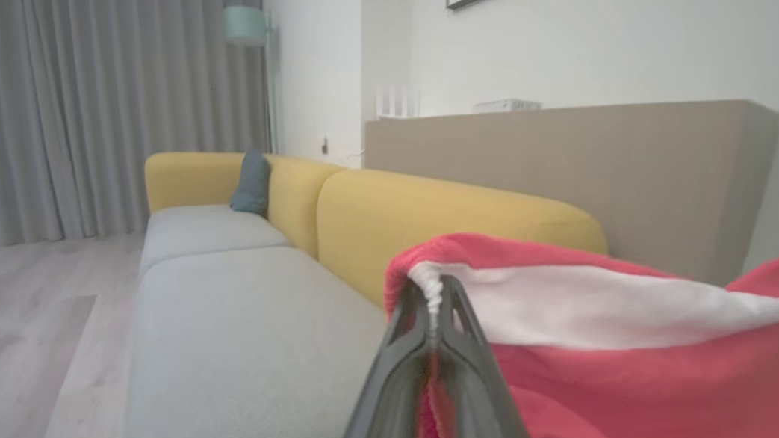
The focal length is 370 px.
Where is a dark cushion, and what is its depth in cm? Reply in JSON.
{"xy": [249, 196], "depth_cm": 217.1}
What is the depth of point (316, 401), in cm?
60.6
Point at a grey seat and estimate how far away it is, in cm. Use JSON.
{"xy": [190, 229], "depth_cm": 170.1}
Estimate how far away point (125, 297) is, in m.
1.763
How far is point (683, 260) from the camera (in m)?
0.721
